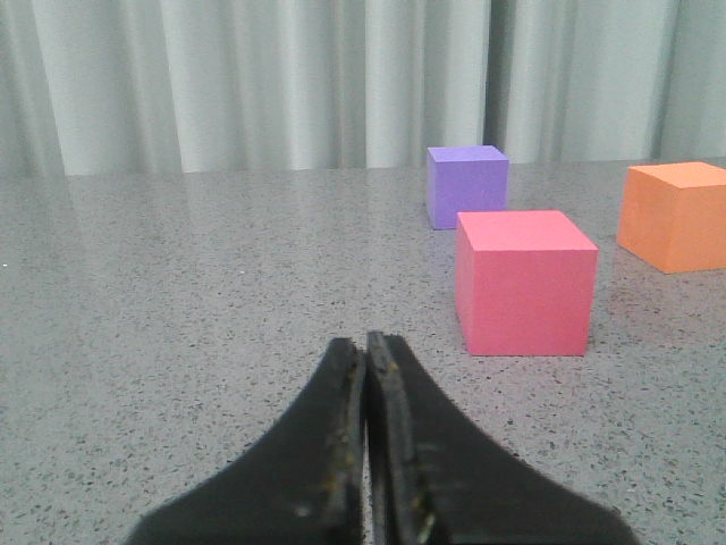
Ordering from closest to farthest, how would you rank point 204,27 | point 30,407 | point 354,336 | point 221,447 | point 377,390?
point 377,390 → point 221,447 → point 30,407 → point 354,336 → point 204,27

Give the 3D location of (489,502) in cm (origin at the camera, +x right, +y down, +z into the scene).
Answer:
(1.4, 2.8, 6.2)

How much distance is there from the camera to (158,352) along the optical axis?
0.307m

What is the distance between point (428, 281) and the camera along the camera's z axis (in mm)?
385

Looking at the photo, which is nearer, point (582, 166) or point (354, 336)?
point (354, 336)

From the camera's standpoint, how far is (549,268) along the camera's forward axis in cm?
27.7

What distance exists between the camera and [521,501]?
62mm

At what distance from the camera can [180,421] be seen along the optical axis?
25.3 centimetres

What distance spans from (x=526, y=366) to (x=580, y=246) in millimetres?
66

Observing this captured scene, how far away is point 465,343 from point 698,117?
603mm

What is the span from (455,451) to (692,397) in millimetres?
237

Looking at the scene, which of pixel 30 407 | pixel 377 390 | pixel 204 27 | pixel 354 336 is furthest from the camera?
pixel 204 27

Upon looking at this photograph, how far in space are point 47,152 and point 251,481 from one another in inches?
30.29

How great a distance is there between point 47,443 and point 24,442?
0.010m

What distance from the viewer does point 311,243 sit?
0.458 meters

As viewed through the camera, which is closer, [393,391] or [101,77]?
[393,391]

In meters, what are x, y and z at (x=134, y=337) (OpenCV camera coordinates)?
(-0.133, 0.052, 0.324)

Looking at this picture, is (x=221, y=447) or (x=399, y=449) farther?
(x=221, y=447)

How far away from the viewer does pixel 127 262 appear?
43.2 centimetres

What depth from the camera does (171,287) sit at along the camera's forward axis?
38.5 centimetres

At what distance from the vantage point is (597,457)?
226 mm

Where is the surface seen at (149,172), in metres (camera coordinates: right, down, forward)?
(-0.285, -0.100, 0.741)

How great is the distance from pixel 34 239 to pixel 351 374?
479 mm
